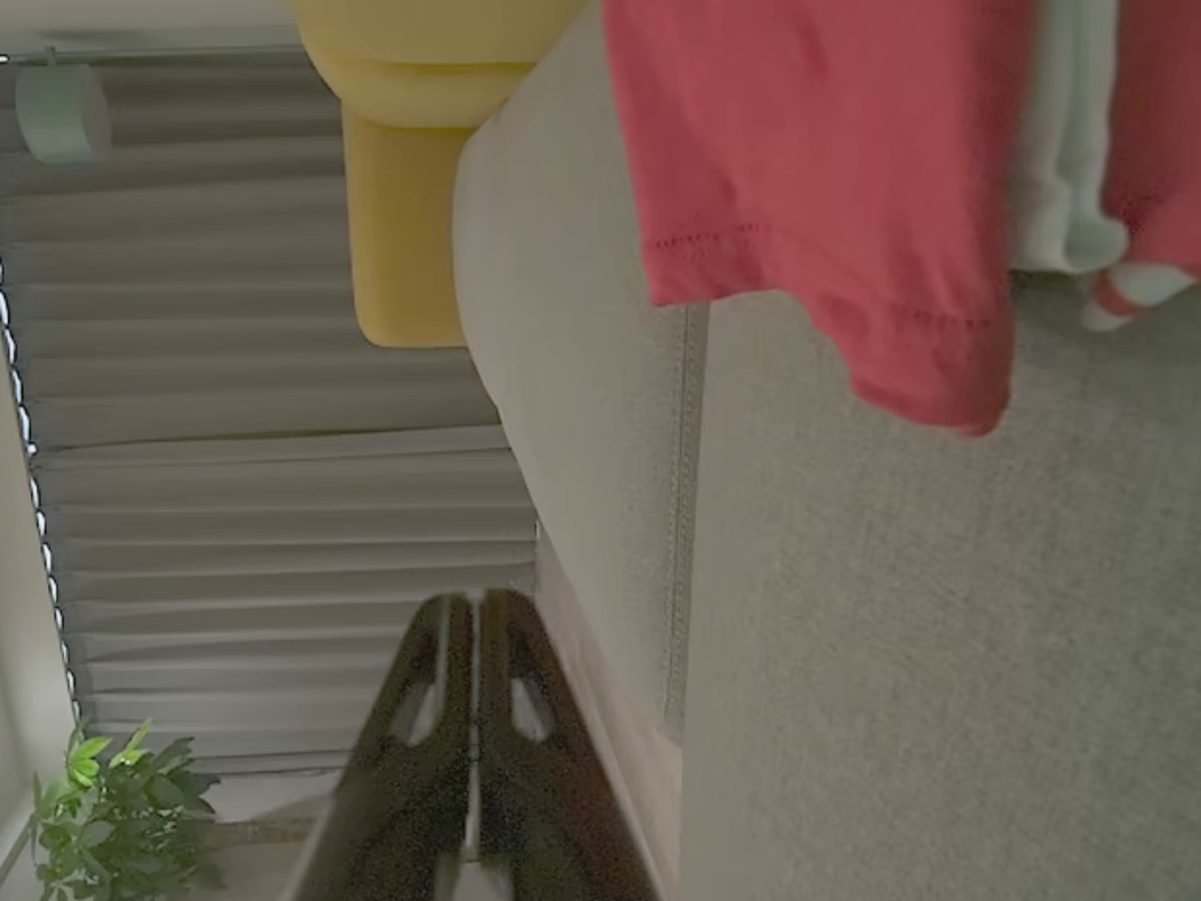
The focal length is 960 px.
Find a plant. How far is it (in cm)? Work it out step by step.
Location: (124, 810)
Edge pixels: (40, 898), (196, 770)
Size in pixels = sqrt((196 - 40)^2 + (898 - 770)^2) = 202 px
Actual size: about 70.1 cm
Depth = focal length * actual size / size in pixels = 960 * 70.1 / 202 = 333.1 cm
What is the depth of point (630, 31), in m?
0.21
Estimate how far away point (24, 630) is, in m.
4.01
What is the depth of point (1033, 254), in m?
0.13
